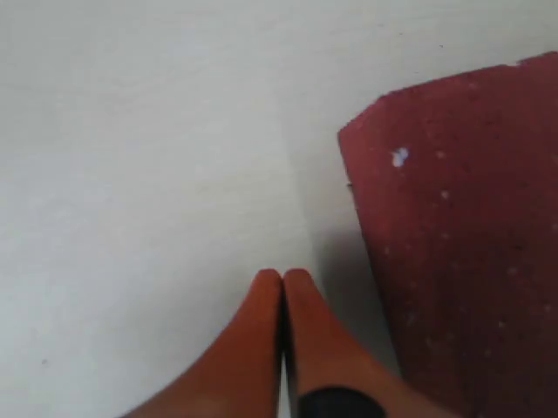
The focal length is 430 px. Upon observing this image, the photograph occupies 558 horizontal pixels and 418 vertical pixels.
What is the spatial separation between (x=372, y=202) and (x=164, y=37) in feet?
0.32

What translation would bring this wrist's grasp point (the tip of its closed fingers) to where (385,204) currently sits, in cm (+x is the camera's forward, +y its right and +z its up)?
(1.2, 3.2, 2.7)

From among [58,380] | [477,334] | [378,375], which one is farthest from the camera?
[58,380]

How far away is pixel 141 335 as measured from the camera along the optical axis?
15.1 centimetres

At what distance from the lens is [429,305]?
0.384 ft

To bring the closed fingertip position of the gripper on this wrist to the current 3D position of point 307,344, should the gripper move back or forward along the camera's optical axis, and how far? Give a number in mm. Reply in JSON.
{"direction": "back", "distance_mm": 41}

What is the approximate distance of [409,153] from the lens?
0.12 metres

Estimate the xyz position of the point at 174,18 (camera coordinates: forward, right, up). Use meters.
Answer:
(0.164, -0.039, 0.065)

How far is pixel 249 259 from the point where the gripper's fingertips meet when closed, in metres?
0.04

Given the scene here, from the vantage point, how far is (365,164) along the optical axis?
0.14m

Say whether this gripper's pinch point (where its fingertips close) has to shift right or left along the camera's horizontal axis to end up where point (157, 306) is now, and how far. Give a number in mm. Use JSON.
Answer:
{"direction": "left", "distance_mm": 44}

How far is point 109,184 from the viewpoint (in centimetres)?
15.6

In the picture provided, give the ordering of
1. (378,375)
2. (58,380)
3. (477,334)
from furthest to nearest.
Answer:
(58,380) → (477,334) → (378,375)

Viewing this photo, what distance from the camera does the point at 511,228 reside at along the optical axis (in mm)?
114

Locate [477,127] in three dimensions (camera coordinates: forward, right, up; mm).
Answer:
(115, 53, 16)

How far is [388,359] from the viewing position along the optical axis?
158 millimetres

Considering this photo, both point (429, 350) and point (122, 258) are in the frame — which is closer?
point (429, 350)

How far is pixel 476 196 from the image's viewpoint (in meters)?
0.11

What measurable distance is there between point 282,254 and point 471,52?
11.1 centimetres

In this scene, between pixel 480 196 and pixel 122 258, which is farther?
pixel 122 258

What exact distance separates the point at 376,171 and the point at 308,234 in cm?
4.0

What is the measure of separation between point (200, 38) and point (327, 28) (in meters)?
0.05

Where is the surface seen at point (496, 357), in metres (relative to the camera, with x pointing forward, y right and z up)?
(0.110, 0.056, -0.043)

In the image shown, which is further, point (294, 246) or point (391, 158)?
point (294, 246)

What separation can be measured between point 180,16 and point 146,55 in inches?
0.78

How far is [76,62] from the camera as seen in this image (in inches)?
6.26
